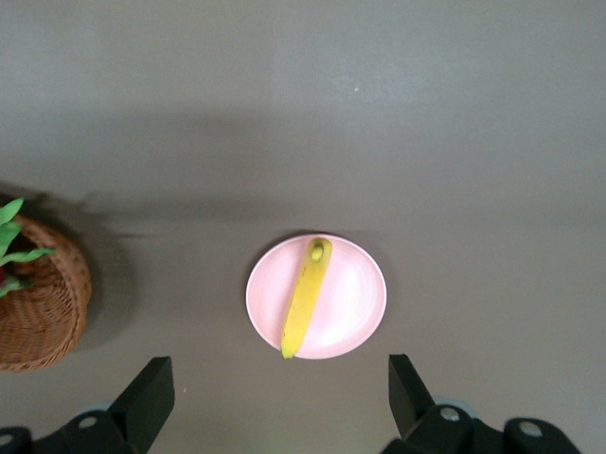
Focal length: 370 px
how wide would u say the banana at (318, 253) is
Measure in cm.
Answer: I'd put it at 3 cm.
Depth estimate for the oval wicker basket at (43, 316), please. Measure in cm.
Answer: About 52 cm from the camera.
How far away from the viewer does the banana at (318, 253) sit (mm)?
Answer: Close to 489 mm.
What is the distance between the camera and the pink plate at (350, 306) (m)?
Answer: Looks like 0.54 m.
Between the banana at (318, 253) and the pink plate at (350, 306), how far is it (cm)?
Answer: It's about 11 cm.
